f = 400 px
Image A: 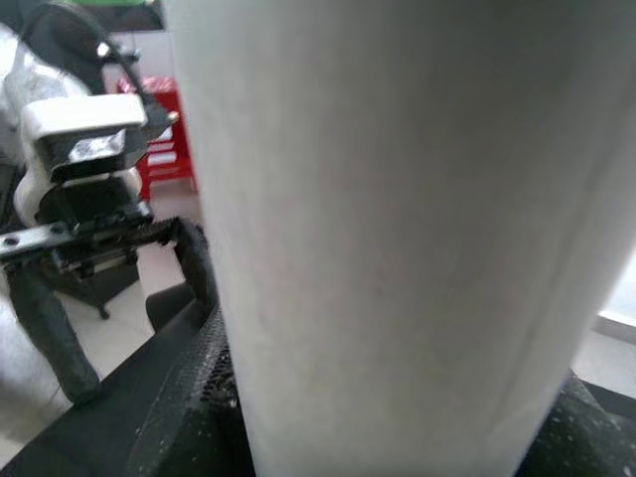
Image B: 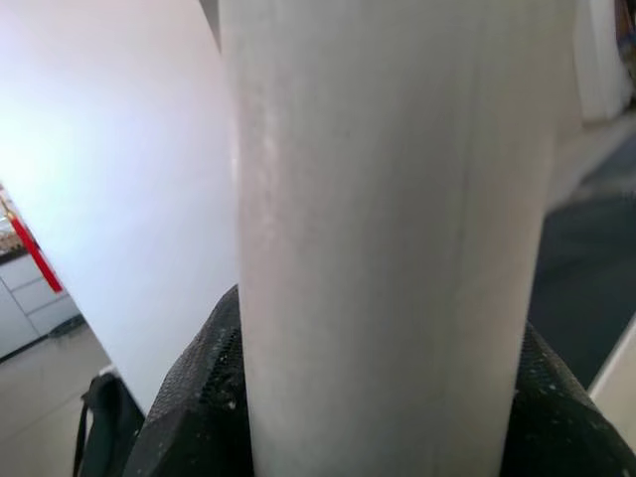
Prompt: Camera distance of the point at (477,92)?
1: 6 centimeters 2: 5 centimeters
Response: 2

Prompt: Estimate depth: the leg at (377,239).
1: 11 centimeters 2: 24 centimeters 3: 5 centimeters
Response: 3

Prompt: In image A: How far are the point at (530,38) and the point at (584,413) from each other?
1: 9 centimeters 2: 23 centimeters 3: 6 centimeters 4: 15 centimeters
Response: 3

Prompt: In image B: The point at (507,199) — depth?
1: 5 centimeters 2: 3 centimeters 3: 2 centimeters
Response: 1

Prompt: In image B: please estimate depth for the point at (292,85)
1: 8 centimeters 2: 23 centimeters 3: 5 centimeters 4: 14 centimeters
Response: 3

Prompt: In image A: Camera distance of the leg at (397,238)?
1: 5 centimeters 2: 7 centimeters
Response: 1

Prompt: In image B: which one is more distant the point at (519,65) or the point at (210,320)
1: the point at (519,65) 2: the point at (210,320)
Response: 2

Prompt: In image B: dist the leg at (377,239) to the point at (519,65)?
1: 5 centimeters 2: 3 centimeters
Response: 2

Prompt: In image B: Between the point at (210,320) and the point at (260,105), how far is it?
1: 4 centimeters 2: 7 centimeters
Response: 1

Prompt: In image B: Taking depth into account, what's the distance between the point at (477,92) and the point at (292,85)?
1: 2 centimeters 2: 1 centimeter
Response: 1

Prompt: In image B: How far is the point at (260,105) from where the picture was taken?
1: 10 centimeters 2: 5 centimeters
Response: 2

